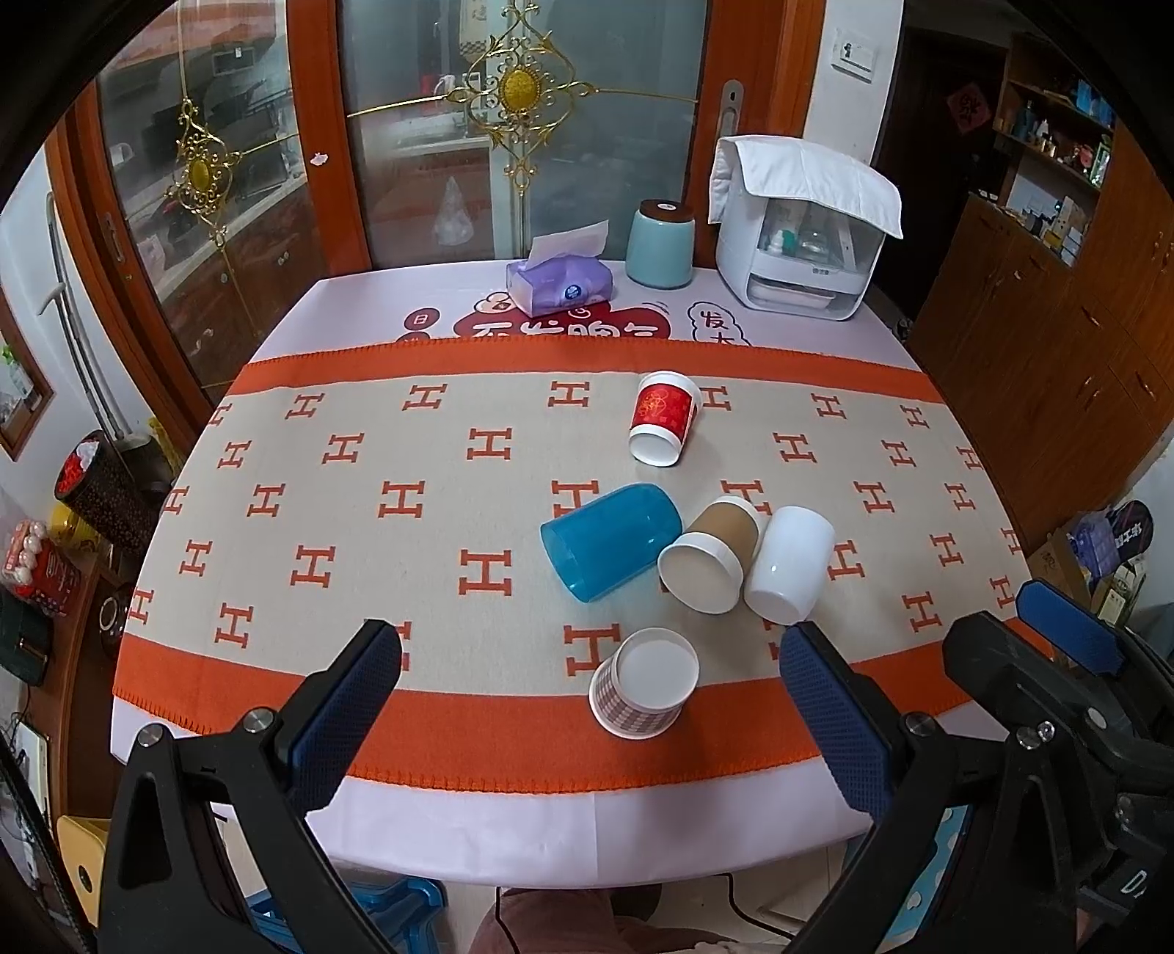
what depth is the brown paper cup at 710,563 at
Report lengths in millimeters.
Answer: 327 mm.
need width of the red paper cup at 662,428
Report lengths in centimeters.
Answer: 5.8 cm.
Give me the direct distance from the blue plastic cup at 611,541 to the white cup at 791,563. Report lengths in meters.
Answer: 0.148 m.
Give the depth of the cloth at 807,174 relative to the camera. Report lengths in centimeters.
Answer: 45.6 cm.
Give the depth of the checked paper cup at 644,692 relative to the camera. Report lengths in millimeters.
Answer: 248 mm.
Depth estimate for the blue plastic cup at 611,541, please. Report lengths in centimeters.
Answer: 33.9 cm.
